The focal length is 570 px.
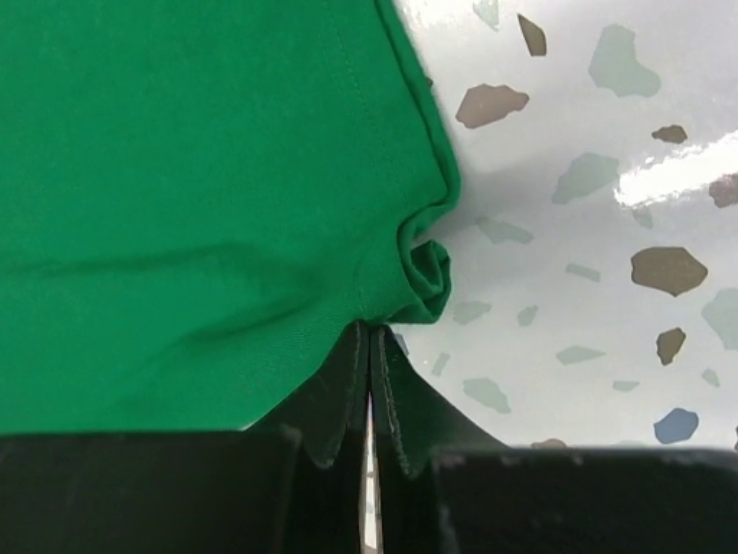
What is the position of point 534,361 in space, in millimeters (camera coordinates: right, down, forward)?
(57, 29, 196)

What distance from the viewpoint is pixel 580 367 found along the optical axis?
0.627 feet

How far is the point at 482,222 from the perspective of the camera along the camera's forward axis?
0.596ft

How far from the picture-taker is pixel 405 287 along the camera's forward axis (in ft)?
0.585

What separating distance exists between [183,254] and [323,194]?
0.214 feet

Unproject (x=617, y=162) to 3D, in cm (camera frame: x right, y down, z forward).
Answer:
(7.2, -3.3, 16.2)

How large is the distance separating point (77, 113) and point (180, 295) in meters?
0.078

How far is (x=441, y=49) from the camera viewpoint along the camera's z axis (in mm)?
164

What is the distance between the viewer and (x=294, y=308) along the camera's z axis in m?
0.214

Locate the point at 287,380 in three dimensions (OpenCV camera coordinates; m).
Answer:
(-0.032, 0.041, 0.228)

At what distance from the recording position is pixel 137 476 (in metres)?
0.033

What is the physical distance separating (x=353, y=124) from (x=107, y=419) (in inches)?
7.65

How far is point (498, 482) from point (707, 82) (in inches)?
6.14

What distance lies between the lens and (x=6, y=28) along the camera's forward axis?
0.203 meters

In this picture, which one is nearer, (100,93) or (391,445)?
(391,445)

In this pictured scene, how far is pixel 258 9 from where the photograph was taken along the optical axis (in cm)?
17.4

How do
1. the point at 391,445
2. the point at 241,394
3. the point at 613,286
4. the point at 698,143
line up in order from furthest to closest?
the point at 241,394 → the point at 613,286 → the point at 698,143 → the point at 391,445

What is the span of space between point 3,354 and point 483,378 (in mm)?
232

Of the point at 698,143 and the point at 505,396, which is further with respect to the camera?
the point at 505,396

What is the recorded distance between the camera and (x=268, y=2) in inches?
6.77

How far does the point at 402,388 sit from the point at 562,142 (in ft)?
0.336

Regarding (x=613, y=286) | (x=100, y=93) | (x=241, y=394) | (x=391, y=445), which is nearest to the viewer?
(x=391, y=445)

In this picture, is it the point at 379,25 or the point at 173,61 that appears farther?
the point at 173,61
